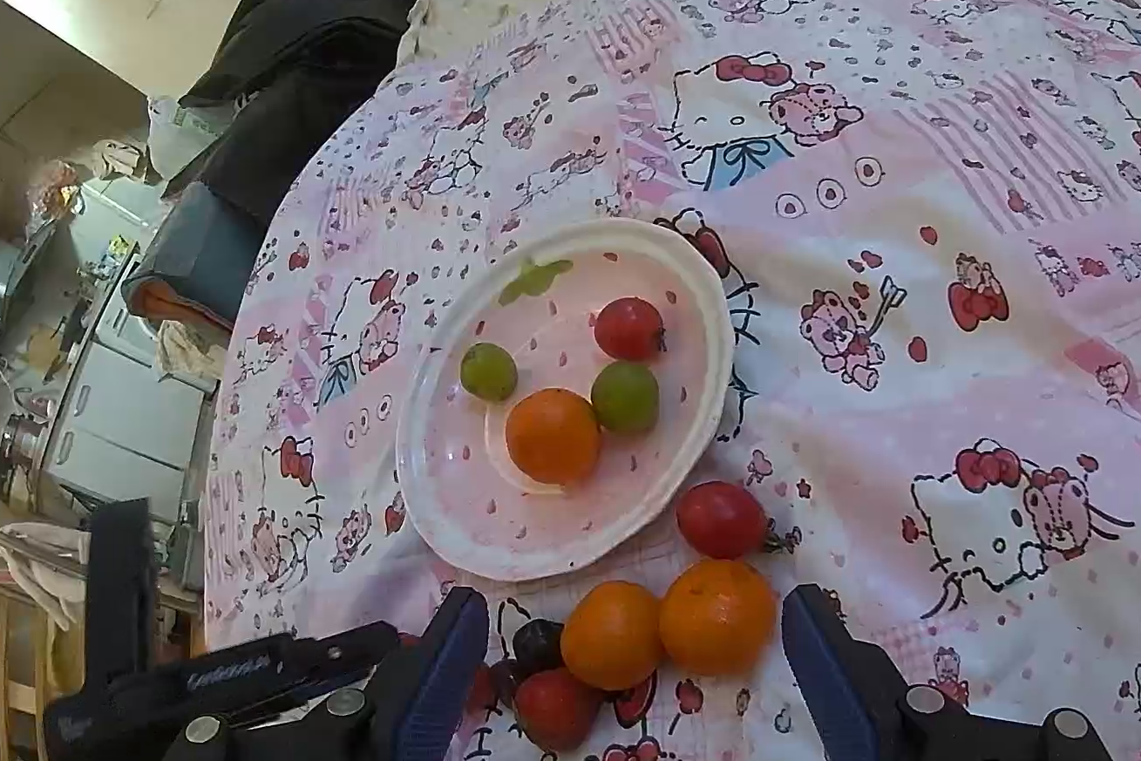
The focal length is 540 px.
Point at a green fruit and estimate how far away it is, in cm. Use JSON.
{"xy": [624, 394], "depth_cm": 23.4}
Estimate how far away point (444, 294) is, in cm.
34.4
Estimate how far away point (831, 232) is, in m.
0.217
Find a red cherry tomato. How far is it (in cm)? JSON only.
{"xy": [722, 520], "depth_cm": 19.2}
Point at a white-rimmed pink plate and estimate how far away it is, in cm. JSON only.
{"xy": [499, 524], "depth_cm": 26.5}
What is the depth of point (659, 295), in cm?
26.7
